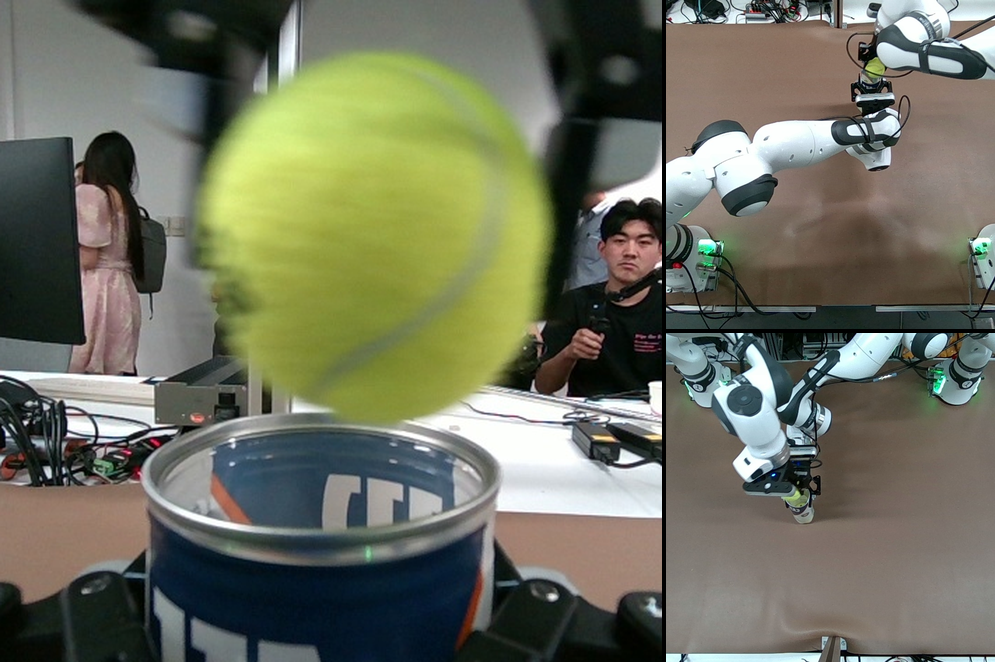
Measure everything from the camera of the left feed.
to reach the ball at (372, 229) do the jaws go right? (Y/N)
Y
